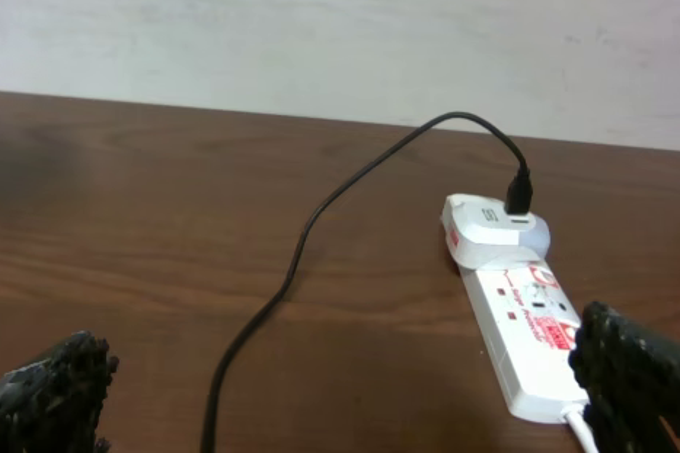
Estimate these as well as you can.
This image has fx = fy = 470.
What's the left-right separation from the fingertips to the white adapter at [497, 242], in millimeters?
121 millimetres to the right
How far should I advance the hand so its fingertips are level with the white adapter at [497, 242], in millimeters?
~216 millimetres
